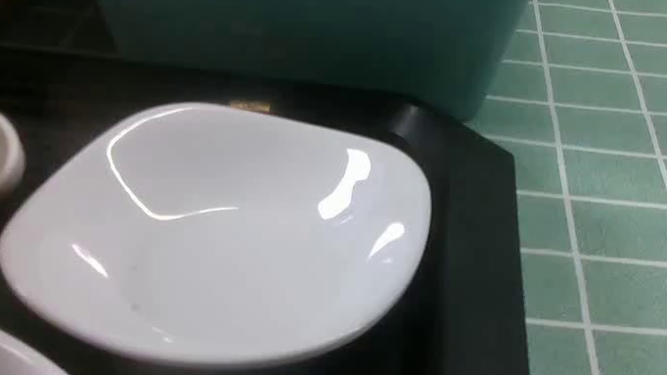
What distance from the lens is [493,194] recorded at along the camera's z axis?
1.045 feet

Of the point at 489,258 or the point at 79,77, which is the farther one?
the point at 79,77

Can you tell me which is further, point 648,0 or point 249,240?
point 648,0

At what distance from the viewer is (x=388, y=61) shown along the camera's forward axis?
0.393 metres

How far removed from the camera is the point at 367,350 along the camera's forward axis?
0.291 m

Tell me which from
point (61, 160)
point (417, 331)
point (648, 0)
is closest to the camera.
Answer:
point (417, 331)

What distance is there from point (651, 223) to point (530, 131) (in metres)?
0.082

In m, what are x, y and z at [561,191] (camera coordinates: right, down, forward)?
(0.098, 0.001, 0.376)

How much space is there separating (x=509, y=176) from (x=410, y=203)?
4.6 centimetres

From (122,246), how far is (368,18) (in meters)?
0.138

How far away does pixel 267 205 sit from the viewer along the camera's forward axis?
0.339 meters

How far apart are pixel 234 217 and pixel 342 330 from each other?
0.096 metres

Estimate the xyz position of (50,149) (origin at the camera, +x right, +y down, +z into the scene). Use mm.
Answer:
(-112, -15, 380)

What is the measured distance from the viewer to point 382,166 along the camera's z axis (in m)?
0.323

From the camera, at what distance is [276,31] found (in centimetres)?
38.8

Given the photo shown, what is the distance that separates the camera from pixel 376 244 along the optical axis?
29.8 centimetres

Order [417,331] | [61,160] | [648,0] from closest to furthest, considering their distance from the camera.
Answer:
[417,331] < [61,160] < [648,0]

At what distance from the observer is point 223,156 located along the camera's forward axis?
339mm

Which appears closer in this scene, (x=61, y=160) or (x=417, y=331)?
(x=417, y=331)

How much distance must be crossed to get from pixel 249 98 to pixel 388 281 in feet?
0.468

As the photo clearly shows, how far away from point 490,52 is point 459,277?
139 mm

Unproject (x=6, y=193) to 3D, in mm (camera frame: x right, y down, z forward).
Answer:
(-116, 3, 342)

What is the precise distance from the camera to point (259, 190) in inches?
13.40
